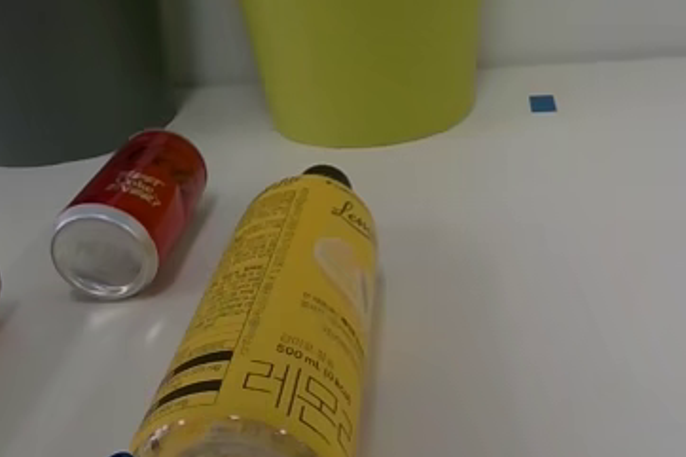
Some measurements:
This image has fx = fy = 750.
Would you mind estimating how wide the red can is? 0.052 meters
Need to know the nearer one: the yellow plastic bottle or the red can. the yellow plastic bottle
